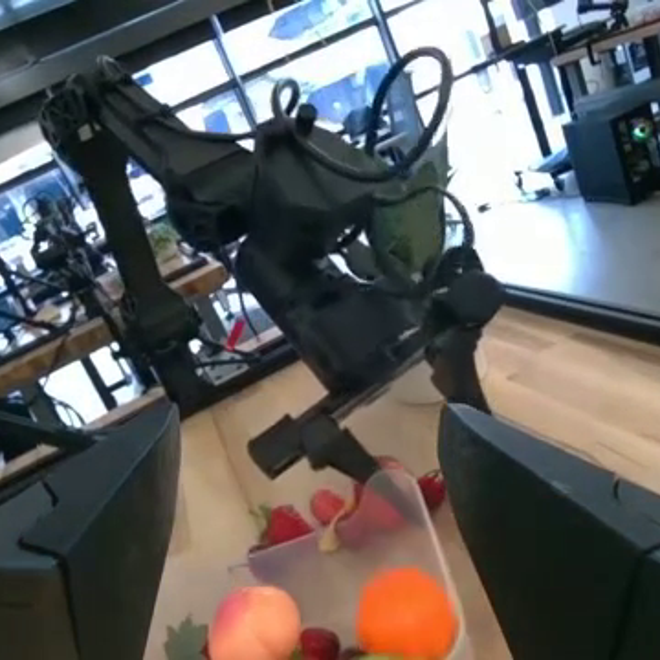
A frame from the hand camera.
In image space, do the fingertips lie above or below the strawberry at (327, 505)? above
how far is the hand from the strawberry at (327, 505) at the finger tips 0.355 meters
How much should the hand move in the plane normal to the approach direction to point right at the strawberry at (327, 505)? 0.033 meters to the right; 0.223 meters down
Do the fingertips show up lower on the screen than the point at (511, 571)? no
